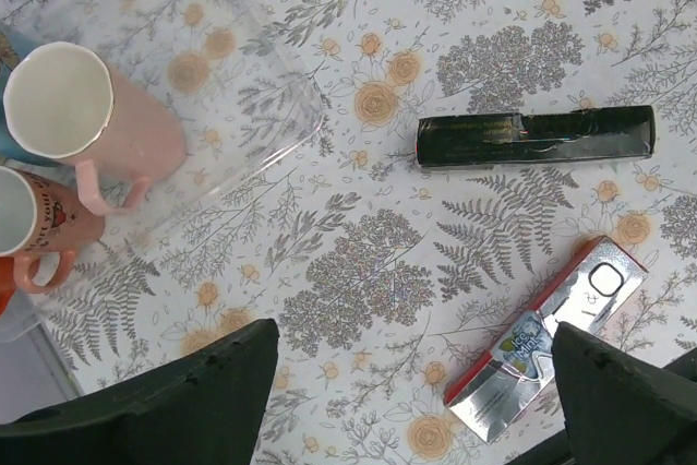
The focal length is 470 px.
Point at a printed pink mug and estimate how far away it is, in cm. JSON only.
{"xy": [19, 214], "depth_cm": 37.3}
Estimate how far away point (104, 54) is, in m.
0.446
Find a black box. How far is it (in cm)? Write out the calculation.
Position in the image: (532, 136)
Opposite edges: (416, 144), (655, 131)
Size in the image = sqrt((655 - 416)^2 + (144 - 131)^2) = 239 px
True size: about 18.7 cm
Distance from the camera = focal length * true size / size in the image = 470 * 18.7 / 239 = 36.8 cm
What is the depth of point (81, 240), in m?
0.410
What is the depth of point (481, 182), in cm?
41.9
